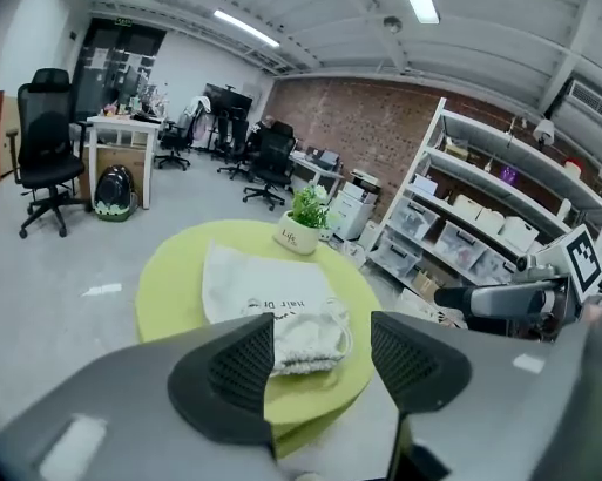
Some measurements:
What's the distance from my viewpoint to the spot at (x=310, y=276)? A rough figure will do. -> Estimated at 39 cm.
What's the depth to the spot at (x=163, y=187)? A rough figure will do. -> 188 cm from the camera.
Depth estimate for the spot at (x=312, y=330), please. A rough figure will do. -> About 27 cm.
How far away does the spot at (x=308, y=252) sit from the point where this was shot? A rough figure will do. -> It's 48 cm away.
Camera-wise, the spot at (x=239, y=261) or the spot at (x=354, y=211), which is closer? -> The spot at (x=239, y=261) is nearer.
How far back from the lens is the spot at (x=359, y=155)? A rough figure will do. -> It's 249 cm away.
